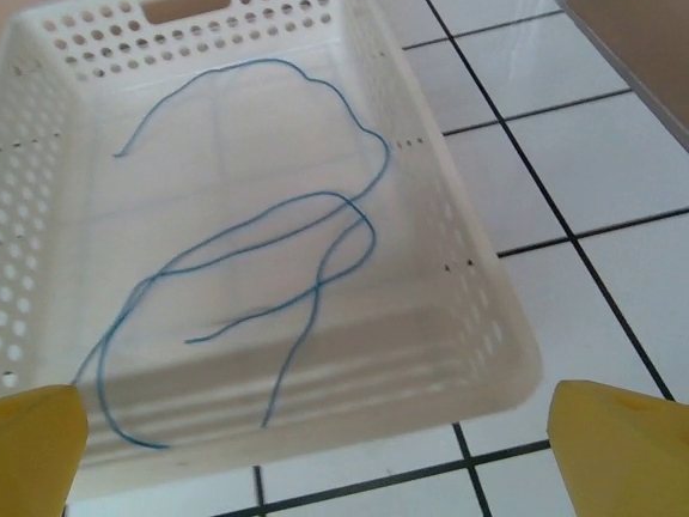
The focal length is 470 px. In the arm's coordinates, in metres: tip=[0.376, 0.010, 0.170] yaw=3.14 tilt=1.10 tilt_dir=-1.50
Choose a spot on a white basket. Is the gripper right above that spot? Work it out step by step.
White basket: at (421, 342)
Going straight down, the gripper lands at: (365, 503)
Gap right in the picture ≈ 0.036 m
Gap up in the picture ≈ 0.074 m
Picture right, in the arm's axes = (cos(yaw), sin(yaw)) = (cos(3.14), sin(3.14)) = (-1.000, 0.002)
Picture up, in the arm's axes = (-sin(yaw), cos(yaw)) = (-0.002, -1.000)
Move = gap right · picture right + gap up · picture up = 0.036 · (-1.000, 0.002) + 0.074 · (-0.002, -1.000) = (-0.036, -0.074) m
Target = tip + move = (0.376, 0.010) + (-0.036, -0.074) = (0.340, -0.064) m
Length of the move = √((-0.036)² + (-0.074)²) = 0.082 m
Lined up (within 0.02 m)? 0.082 ≥ 0.02, so no
